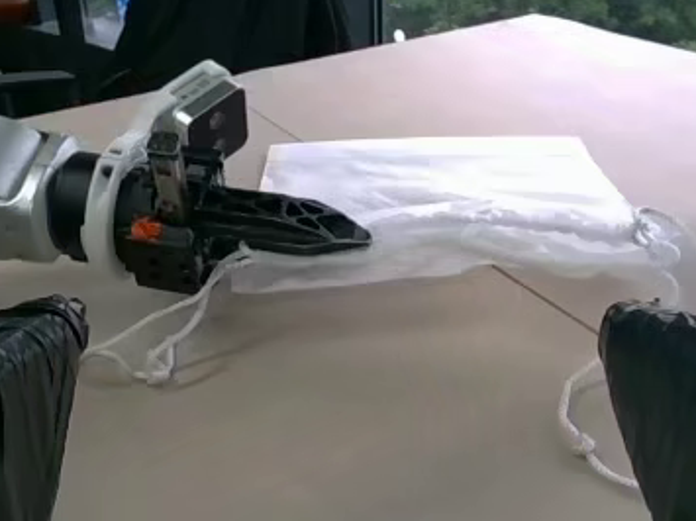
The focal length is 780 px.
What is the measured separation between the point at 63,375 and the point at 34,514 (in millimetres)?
19

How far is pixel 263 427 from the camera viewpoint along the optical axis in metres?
0.295

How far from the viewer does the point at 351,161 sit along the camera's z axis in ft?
1.674

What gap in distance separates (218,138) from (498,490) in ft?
0.655

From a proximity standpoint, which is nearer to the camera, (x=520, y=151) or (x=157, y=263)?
(x=157, y=263)

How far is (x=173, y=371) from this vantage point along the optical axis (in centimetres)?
32.5

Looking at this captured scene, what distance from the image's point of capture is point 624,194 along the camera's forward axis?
45.2cm

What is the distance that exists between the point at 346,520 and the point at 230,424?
0.211ft

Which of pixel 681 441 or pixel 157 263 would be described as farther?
pixel 157 263

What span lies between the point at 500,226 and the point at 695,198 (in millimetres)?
139

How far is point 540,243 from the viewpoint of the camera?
369mm

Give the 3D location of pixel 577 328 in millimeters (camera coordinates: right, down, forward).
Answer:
(98, 29, 343)

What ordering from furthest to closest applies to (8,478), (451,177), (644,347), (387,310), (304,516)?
(451,177) → (387,310) → (304,516) → (644,347) → (8,478)

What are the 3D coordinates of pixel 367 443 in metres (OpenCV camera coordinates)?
(0.007, 0.067, 0.287)

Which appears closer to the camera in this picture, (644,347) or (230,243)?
(644,347)

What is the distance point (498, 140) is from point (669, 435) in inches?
18.12

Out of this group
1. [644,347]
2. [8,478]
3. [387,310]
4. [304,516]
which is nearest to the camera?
[8,478]

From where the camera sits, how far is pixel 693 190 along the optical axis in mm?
454

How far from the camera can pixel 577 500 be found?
0.261m

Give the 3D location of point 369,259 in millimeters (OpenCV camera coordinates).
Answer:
(10, 0, 370)

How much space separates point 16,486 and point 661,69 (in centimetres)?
68.0

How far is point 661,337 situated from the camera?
0.300ft

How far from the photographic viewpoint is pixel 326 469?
0.908 ft
